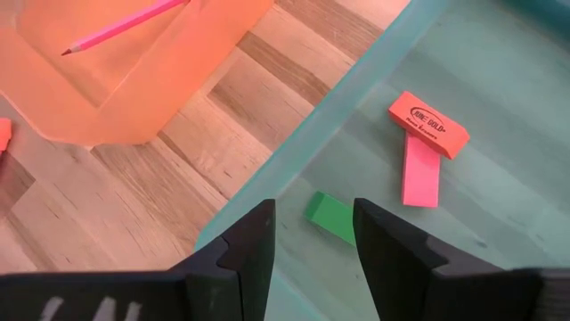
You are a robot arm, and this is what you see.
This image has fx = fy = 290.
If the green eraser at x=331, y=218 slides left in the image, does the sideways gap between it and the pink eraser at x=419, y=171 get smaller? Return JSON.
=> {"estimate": "no"}
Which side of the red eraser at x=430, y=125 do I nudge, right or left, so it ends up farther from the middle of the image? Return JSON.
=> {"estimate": "left"}
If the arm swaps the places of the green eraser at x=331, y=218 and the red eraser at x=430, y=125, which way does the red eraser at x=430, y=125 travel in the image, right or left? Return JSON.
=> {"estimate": "left"}
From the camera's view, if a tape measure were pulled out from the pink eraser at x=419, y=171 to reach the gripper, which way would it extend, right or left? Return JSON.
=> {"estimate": "left"}
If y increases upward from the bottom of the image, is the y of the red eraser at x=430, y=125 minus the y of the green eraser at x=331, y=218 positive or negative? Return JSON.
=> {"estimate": "positive"}
